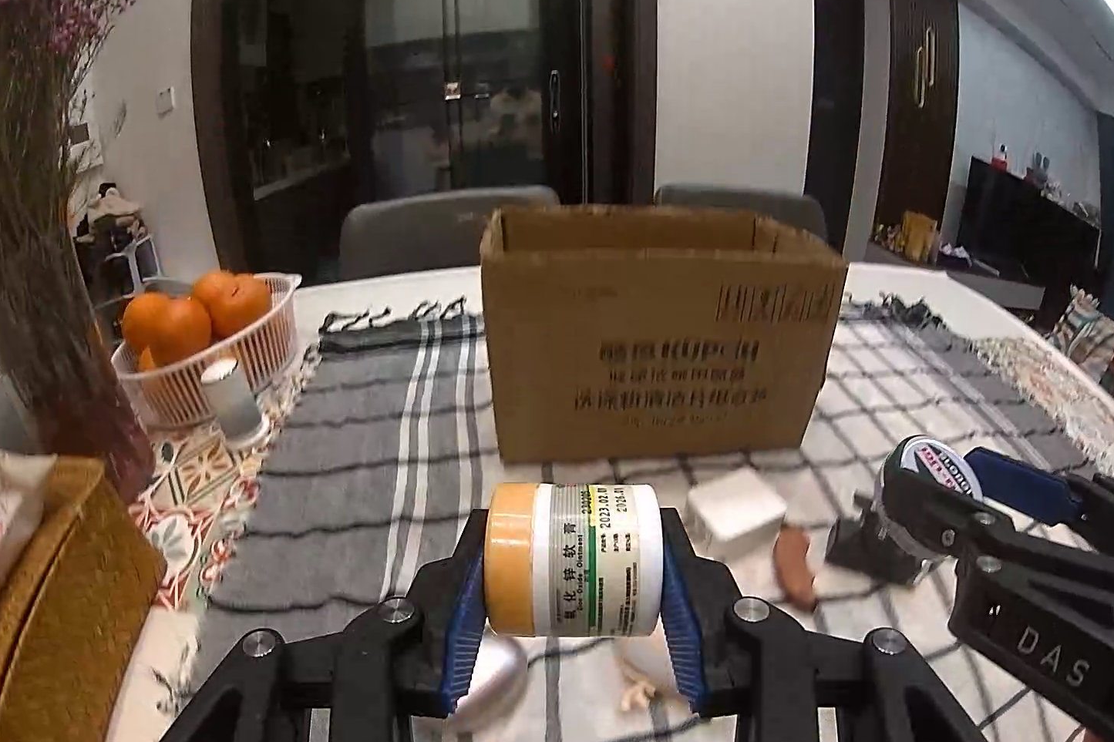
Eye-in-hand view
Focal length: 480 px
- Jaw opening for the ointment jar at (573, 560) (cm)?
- ~3.9 centimeters
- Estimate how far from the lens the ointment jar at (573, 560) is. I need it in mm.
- ~97 millimeters
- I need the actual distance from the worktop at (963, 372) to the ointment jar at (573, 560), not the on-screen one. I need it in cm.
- ~61.2 centimeters
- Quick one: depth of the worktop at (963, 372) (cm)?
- ~44.9 centimeters
